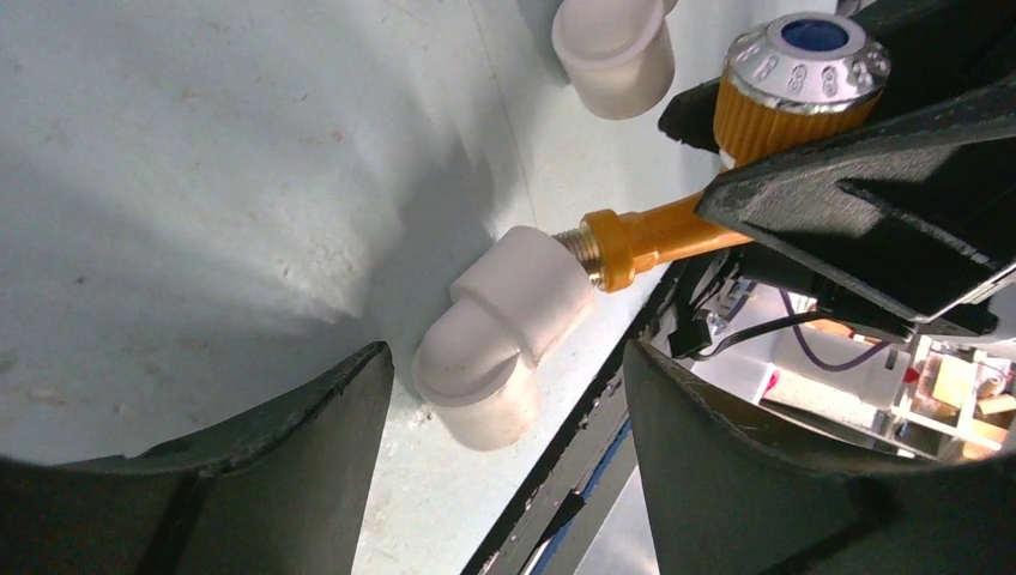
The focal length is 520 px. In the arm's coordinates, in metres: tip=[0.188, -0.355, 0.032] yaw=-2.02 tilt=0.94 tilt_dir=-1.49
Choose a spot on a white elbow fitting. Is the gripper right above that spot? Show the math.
White elbow fitting: pixel (524, 292)
Where the gripper would land: (503, 350)
Error right in the image ≈ 0.010 m
Error up in the image ≈ 0.015 m
Image right, in the arm's axes = (cos(yaw), sin(yaw)) = (cos(-2.02), sin(-2.02)) = (-0.434, -0.901)
Image up, in the arm's axes = (-sin(yaw), cos(yaw)) = (0.901, -0.434)
Move = error right · image right + error up · image up = 0.010 · (-0.434, -0.901) + 0.015 · (0.901, -0.434) = (0.009, -0.016) m
Target = tip + move = (0.188, -0.355) + (0.009, -0.016) = (0.197, -0.371) m
Distance to move = √(0.009² + (-0.016)²) = 0.018 m
Lined up (within 0.02 m)? 0.018 < 0.02, so yes
